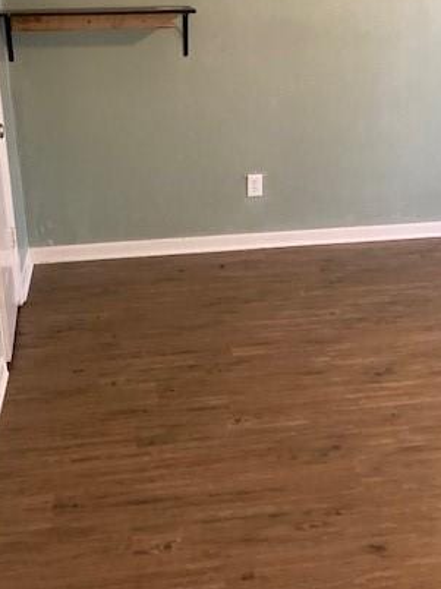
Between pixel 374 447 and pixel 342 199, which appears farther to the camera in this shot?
pixel 342 199

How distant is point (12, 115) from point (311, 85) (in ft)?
4.86

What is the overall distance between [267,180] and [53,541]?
7.53 feet

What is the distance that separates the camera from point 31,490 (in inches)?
90.4

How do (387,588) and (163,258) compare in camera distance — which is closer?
(387,588)

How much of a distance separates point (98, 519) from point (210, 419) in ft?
1.89

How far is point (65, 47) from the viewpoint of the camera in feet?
11.4

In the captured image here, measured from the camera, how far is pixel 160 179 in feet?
12.4

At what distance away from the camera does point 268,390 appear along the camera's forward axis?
110 inches

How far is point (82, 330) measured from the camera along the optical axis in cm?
318

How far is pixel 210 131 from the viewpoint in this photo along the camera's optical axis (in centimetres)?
373

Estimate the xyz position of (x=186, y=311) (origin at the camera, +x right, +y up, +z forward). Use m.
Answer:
(-0.15, -0.07, 3.33)

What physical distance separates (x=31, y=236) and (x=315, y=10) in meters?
1.81

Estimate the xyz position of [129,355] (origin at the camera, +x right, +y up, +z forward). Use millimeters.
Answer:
(-360, -239, 2992)

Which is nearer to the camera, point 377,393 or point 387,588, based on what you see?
point 387,588

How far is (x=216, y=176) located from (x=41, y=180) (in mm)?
881

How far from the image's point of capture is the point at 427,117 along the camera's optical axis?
12.8ft

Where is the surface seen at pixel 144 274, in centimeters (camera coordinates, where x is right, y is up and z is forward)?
(-38, 10, 369)

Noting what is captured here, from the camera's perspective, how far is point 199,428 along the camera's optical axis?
258 centimetres

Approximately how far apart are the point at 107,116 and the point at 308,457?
2002 mm

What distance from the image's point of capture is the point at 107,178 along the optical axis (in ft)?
12.3

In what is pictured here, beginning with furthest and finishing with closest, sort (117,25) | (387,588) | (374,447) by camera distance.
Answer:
1. (117,25)
2. (374,447)
3. (387,588)

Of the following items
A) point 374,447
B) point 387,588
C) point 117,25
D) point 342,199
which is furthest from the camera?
point 342,199
